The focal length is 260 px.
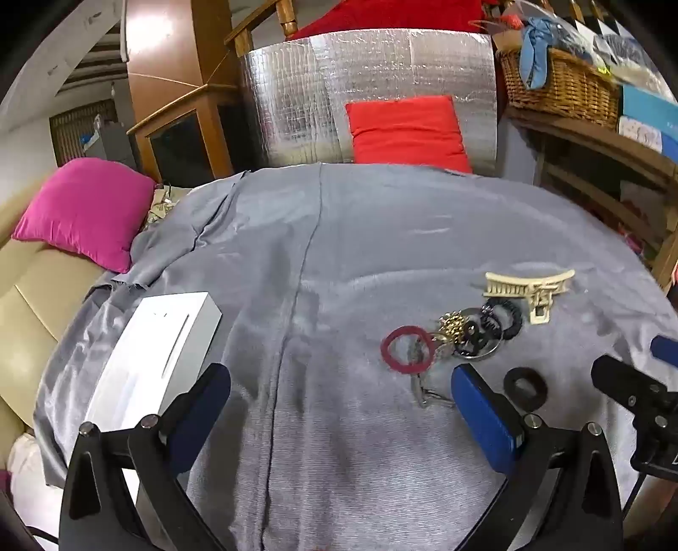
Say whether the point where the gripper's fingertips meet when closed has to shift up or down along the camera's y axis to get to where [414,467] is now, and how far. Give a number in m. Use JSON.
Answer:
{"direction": "down", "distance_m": 0.099}

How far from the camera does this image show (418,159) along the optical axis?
0.731m

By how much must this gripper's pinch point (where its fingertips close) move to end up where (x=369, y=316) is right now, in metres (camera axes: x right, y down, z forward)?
(0.036, -0.005, 0.164)

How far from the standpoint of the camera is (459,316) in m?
0.252

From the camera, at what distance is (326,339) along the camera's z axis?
0.917 ft

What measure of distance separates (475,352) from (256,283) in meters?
0.280

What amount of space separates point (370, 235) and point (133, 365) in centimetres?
42.2

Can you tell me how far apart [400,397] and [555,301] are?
235 mm

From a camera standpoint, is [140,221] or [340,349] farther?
[140,221]

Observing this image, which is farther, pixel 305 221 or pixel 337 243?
pixel 305 221

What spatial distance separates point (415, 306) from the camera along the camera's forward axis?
28.9cm

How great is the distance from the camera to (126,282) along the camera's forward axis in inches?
16.58

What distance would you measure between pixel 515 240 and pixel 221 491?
20.06 inches

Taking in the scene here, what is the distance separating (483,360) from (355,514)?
17.7 cm

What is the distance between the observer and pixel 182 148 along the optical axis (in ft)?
2.522

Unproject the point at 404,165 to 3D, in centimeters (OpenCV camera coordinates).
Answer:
(20.3, -38.4, 71.4)

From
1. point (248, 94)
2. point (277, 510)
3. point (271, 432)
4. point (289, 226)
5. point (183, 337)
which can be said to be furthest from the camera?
point (248, 94)

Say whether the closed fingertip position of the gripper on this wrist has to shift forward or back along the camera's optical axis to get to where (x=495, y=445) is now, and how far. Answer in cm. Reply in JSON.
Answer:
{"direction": "back", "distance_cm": 6.8}

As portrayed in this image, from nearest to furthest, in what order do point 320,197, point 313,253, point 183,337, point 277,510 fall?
point 277,510 → point 183,337 → point 313,253 → point 320,197

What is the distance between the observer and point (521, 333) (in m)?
0.224

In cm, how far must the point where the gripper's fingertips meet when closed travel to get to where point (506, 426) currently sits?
8.8

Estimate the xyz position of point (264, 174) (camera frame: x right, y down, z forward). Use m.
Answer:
(-0.205, -0.324, 0.654)

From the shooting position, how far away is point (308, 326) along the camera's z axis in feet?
0.979

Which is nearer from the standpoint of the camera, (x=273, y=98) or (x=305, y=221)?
(x=305, y=221)

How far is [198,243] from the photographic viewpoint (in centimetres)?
56.1

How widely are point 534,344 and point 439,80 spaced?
3.250ft

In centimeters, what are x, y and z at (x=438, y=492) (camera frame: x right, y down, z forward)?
(7.3, 14.7, 13.7)
